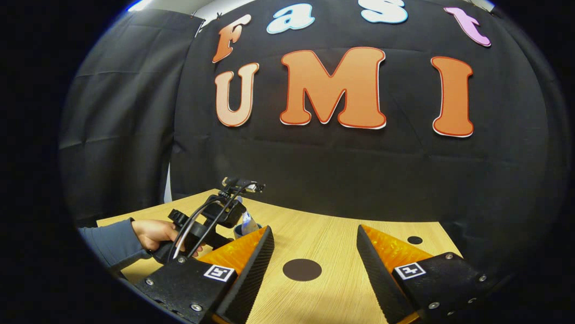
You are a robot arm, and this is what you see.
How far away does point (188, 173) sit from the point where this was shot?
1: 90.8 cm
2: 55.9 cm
1
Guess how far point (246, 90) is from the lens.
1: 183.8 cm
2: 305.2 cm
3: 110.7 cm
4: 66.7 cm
4
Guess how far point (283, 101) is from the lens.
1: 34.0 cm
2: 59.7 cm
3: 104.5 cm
2
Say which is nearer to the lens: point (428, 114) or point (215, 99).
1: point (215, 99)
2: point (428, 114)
2
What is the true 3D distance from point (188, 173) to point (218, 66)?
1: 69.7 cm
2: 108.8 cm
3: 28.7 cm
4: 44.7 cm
1
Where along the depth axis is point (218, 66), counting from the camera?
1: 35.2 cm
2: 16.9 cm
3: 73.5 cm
3
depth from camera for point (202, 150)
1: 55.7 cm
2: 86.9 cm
2
